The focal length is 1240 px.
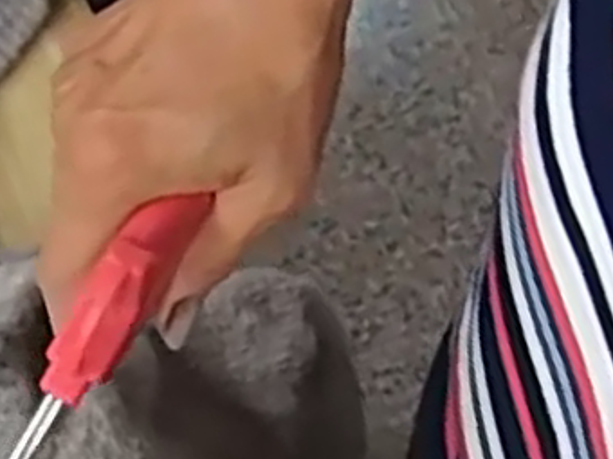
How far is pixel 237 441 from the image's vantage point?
22.18 inches

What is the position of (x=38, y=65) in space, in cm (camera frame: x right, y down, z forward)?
(-15.9, -9.7, 73.0)

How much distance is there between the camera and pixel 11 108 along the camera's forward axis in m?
0.718

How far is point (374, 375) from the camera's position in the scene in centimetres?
141.9

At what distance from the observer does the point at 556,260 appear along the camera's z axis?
320 millimetres

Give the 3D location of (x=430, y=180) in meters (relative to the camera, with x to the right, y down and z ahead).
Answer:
(0.152, -0.060, 1.541)

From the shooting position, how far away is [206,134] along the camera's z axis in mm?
337

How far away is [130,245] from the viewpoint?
32.4 cm

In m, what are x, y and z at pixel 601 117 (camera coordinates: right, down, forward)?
(0.070, -0.027, 0.301)

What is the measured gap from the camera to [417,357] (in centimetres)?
143.1

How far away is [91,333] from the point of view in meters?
0.319

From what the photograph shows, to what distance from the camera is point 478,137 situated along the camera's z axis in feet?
5.080
